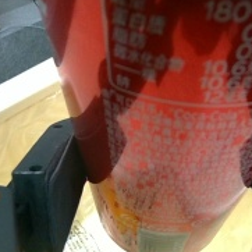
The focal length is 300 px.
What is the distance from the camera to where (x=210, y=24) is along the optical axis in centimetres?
4.0

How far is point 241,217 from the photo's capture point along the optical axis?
288mm

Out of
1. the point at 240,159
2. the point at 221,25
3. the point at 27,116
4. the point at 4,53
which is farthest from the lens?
the point at 4,53

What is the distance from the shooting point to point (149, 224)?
83mm

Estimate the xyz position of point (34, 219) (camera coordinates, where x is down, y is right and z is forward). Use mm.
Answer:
(22, -22, 73)

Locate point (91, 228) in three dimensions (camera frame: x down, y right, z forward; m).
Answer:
(0.093, -0.031, 0.277)

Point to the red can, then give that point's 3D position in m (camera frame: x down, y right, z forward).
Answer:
(184, 91), at (-0.006, 0.010, 0.048)

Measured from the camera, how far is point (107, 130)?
62mm

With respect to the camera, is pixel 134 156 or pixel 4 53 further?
pixel 4 53

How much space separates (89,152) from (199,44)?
42 mm

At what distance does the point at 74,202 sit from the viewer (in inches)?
3.45

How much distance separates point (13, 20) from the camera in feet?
5.49

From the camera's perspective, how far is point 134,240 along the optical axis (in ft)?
0.30

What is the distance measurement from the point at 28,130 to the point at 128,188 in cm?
14.3

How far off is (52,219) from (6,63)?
4.914 ft

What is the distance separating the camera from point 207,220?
0.268 ft

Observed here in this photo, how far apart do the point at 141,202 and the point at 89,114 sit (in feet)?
0.09

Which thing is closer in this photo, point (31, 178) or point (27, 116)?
point (31, 178)
